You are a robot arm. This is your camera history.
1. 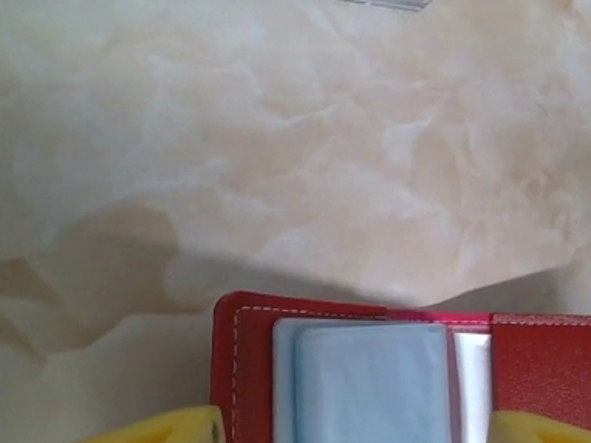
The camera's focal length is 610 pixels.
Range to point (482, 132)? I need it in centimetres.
around 20.4 cm
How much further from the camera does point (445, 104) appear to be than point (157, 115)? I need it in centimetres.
around 5.2 cm
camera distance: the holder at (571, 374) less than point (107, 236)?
no
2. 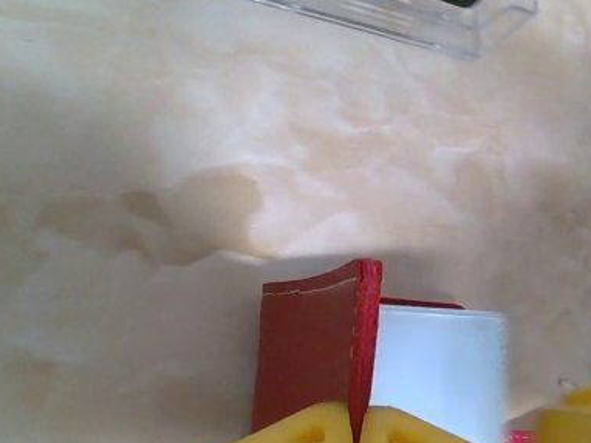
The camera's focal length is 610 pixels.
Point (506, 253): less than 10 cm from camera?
no
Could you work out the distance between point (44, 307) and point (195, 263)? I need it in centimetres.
around 3.9 cm
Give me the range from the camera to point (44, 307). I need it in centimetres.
around 15.0 cm
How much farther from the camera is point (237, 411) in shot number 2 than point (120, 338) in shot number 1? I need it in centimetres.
3.7 cm
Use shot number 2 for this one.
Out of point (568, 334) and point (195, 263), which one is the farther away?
point (568, 334)
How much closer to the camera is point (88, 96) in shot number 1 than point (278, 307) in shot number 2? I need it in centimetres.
2.2 cm
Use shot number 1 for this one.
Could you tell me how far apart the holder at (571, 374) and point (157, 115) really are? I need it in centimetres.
around 13.4 cm
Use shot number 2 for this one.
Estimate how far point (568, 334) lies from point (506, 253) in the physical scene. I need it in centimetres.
around 4.5 cm
